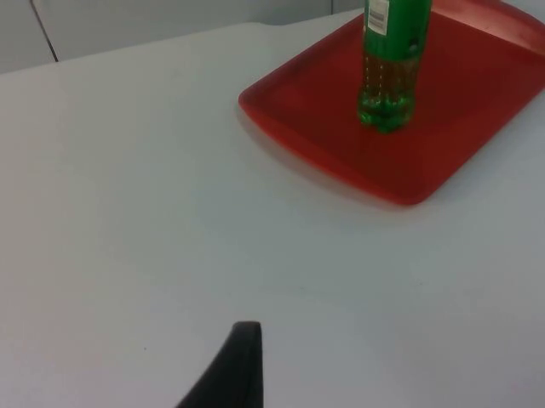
The scene depth at the surface at x=105, y=18 is 686 mm.
The camera sees the surface at x=43, y=167 at a depth of 575 mm.
From where the picture was taken, the surface at x=394, y=24 is about 476 mm away.
The depth of the surface at x=106, y=194 is 545 mm.
The image puts the surface at x=101, y=195 at a depth of 543 mm.
Measured from the camera, the surface at x=301, y=332 is 432 mm away.
Looking through the camera, the surface at x=33, y=168 is about 575 mm away.
